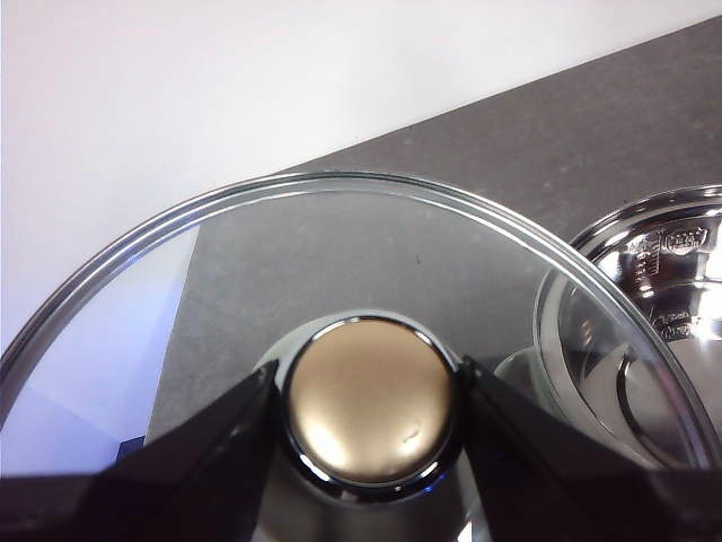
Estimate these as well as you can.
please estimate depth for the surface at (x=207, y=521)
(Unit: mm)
about 84 millimetres
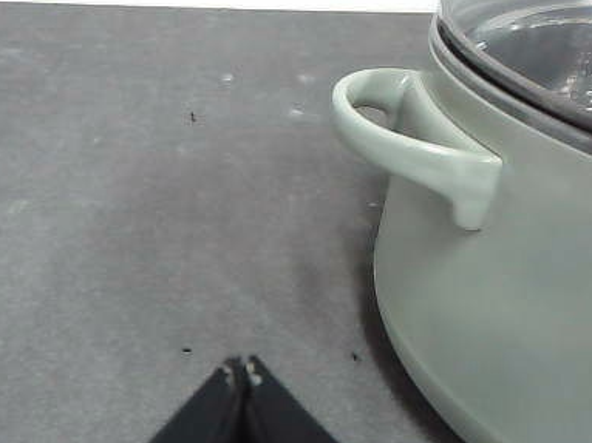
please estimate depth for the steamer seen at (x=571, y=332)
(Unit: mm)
about 202 millimetres
